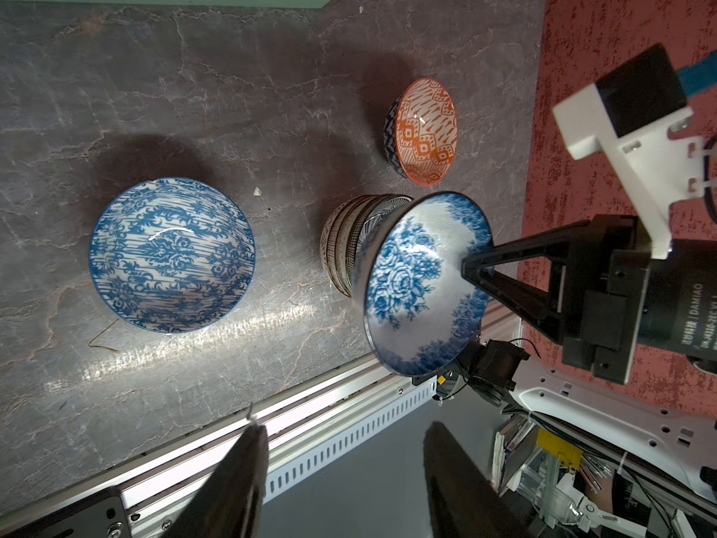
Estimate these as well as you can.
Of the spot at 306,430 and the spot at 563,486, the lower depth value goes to the spot at 306,430.
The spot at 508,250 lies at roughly 0.209 m from the camera.
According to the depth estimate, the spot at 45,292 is 0.229 m from the camera.
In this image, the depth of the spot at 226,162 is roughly 0.295 m.
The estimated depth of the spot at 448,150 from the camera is 0.422 m.
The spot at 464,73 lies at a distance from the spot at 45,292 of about 0.579 m.
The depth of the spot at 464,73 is 0.487 m.
